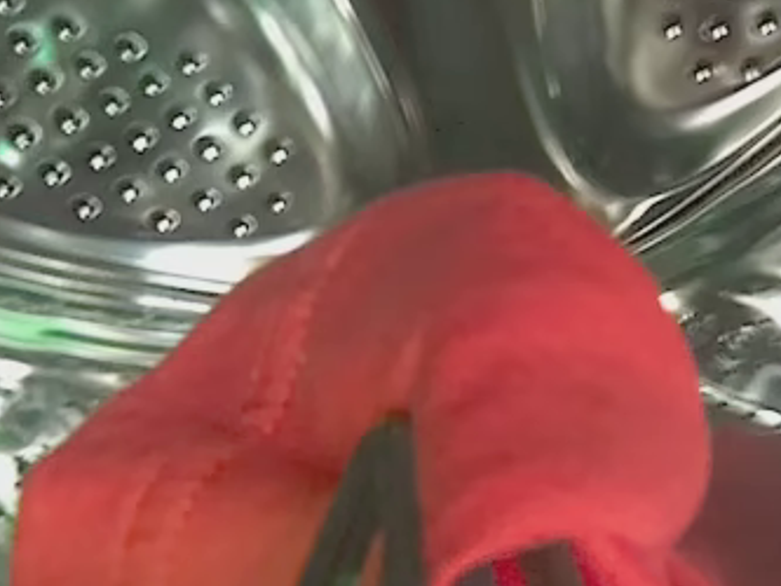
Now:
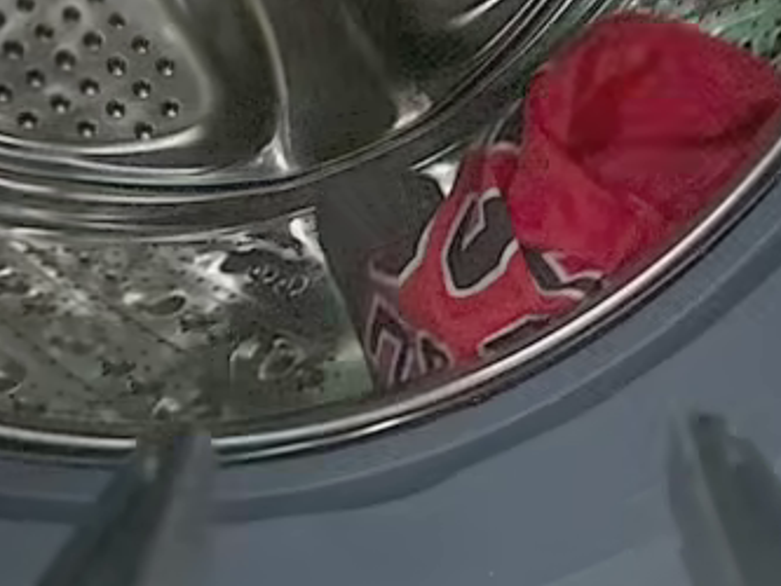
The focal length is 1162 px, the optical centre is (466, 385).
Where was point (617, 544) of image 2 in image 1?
out of view
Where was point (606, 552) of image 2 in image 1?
out of view
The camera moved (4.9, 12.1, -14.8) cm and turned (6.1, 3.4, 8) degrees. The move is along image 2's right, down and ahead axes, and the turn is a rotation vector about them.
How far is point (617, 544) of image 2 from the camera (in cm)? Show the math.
Same point in image 1: out of view, so can't triangulate
Estimated depth ≈ 25.3 cm
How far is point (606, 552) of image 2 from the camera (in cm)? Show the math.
Same point in image 1: out of view, so can't triangulate
Estimated depth ≈ 25.3 cm
